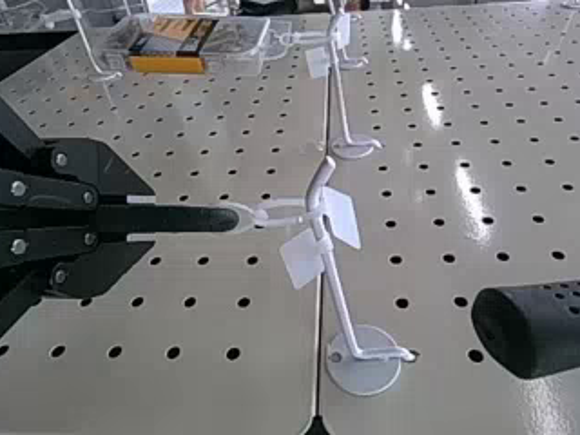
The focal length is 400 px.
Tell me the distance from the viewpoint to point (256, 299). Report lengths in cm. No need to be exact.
21
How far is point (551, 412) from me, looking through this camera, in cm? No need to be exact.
15
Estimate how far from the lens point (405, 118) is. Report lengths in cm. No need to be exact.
33
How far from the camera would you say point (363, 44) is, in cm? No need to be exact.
48
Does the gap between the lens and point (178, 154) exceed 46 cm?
no
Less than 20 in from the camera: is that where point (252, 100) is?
yes
